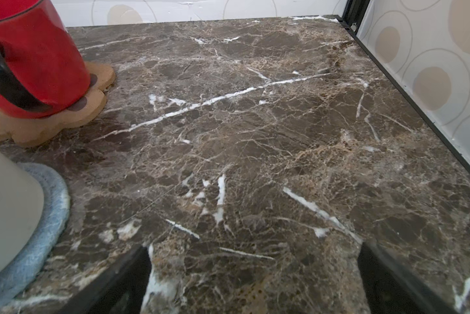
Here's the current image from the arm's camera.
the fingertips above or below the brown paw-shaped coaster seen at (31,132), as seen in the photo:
below
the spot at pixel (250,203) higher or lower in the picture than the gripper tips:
higher
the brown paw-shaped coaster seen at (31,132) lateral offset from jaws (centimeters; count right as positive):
-20.9
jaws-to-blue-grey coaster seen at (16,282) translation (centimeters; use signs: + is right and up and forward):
(-14.9, -5.3, +2.2)
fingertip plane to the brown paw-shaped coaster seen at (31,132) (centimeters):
12.3
